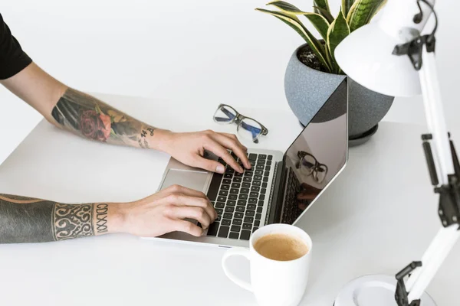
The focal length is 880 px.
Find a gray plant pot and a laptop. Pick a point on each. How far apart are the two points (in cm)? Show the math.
Gray plant pot: at (320, 90), depth ≈ 178.4 cm
Laptop: at (270, 179), depth ≈ 174.0 cm
Offset in the image plane ≈ 20.8 cm
Depth offset = 178.4 − 174.0 = 4.4 cm
Straight-line distance = √(offset in the image plane² + depth offset²) = √(20.8² + 4.4²) = 21.3 cm
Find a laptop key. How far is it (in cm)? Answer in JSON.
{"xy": [214, 186], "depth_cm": 172.6}
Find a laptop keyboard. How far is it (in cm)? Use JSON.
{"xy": [239, 198], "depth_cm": 168.4}
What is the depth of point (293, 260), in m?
1.390
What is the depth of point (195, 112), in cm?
198.9
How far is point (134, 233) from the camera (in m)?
1.586
